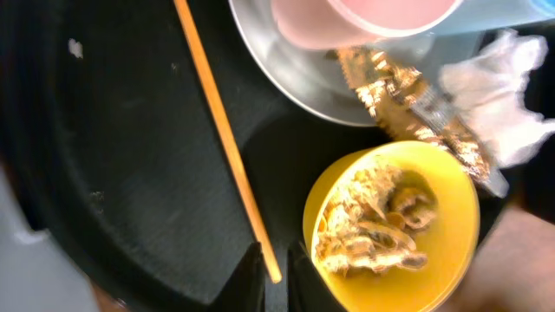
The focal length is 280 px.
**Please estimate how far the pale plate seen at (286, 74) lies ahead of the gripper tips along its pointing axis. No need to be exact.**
11 cm

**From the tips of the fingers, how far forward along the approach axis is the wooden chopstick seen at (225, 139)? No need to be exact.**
10 cm

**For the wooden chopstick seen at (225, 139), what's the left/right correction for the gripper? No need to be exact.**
3 cm left

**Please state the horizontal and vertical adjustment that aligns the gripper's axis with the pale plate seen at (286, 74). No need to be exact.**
1 cm right, 4 cm up

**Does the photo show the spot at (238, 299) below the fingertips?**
yes

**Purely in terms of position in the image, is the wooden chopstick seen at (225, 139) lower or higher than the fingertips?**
higher

